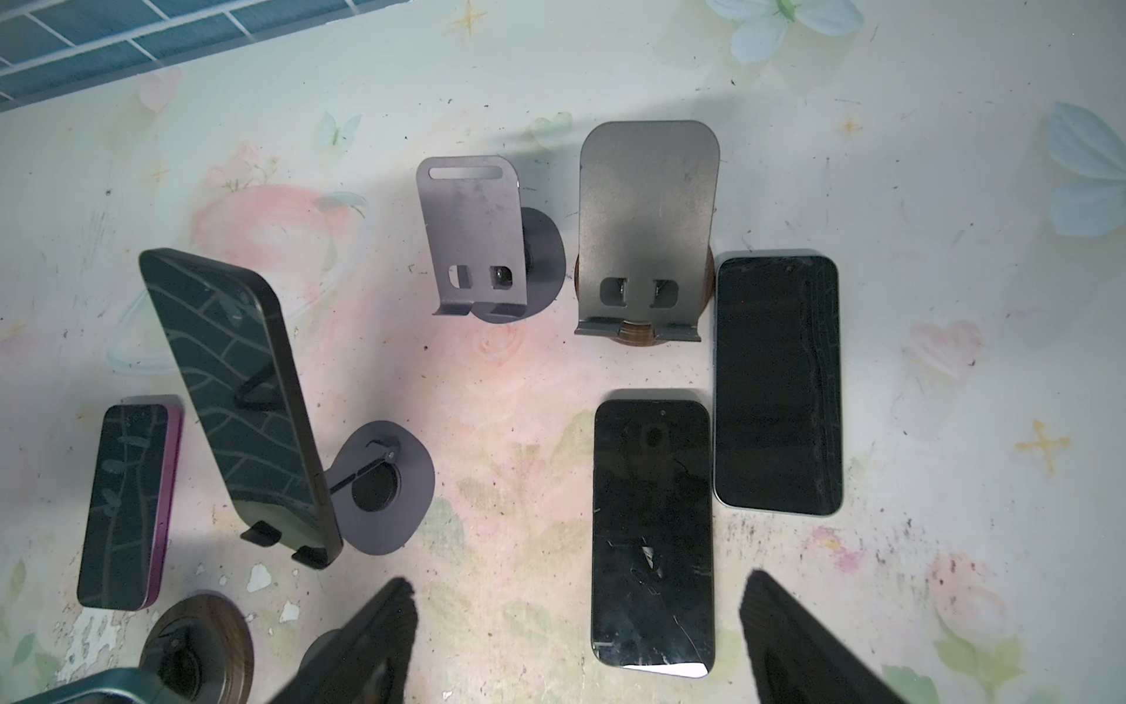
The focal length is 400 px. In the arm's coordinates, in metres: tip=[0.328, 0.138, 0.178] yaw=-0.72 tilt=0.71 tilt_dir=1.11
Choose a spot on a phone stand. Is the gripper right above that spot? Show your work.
Phone stand: at (498, 255)
Spot straight below the gripper: (623, 509)
Gap right in the image ≈ -0.065 m
Gap up in the image ≈ 0.140 m
Image right, in the arm's axes = (cos(yaw), sin(yaw)) = (cos(-0.72), sin(-0.72)) = (0.752, -0.659)
Image up, in the arm's axes = (-sin(yaw), cos(yaw)) = (0.659, 0.752)
Move = gap right × image right + gap up × image up = -0.065 × (0.752, -0.659) + 0.140 × (0.659, 0.752) = (0.043, 0.148) m
New position = tip + move = (0.328, 0.138) + (0.043, 0.148) = (0.371, 0.286) m
Length of the move = √(0.043² + 0.148²) = 0.154 m
Lined up (within 0.02 m)? 0.154 ≥ 0.02, so no
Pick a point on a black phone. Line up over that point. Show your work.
Black phone: at (651, 555)
Spot straight below the gripper: (623, 509)
Gap right in the image ≈ 0.016 m
Gap up in the image ≈ -0.024 m
Image right, in the arm's axes = (cos(yaw), sin(yaw)) = (cos(-0.72), sin(-0.72)) = (0.752, -0.659)
Image up, in the arm's axes = (-sin(yaw), cos(yaw)) = (0.659, 0.752)
Move = gap right × image right + gap up × image up = 0.016 × (0.752, -0.659) + (-0.024) × (0.659, 0.752) = (-0.004, -0.029) m
New position = tip + move = (0.328, 0.138) + (-0.004, -0.029) = (0.324, 0.109) m
Length of the move = √((-0.004)² + (-0.029)²) = 0.029 m
Lined up before the move (within 0.02 m)? 0.029 ≥ 0.02, so no
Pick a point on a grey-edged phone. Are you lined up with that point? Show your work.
Grey-edged phone: at (217, 306)
Spot straight below the gripper: (623, 509)
Gap right in the image ≈ -0.147 m
Gap up in the image ≈ 0.085 m
Image right, in the arm's axes = (cos(yaw), sin(yaw)) = (cos(-0.72), sin(-0.72)) = (0.752, -0.659)
Image up, in the arm's axes = (-sin(yaw), cos(yaw)) = (0.659, 0.752)
Move = gap right × image right + gap up × image up = -0.147 × (0.752, -0.659) + 0.085 × (0.659, 0.752) = (-0.055, 0.161) m
New position = tip + move = (0.328, 0.138) + (-0.055, 0.161) = (0.273, 0.299) m
Length of the move = √((-0.055)² + 0.161²) = 0.170 m
Lined up (within 0.02 m)? 0.170 ≥ 0.02, so no
